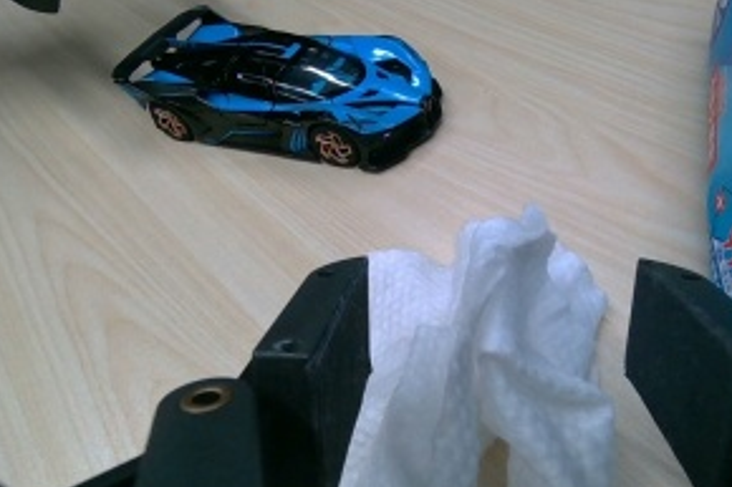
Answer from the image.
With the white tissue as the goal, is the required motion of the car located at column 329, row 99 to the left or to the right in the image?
right

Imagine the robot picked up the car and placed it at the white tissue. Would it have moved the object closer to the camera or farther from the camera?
closer

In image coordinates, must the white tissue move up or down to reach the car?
up

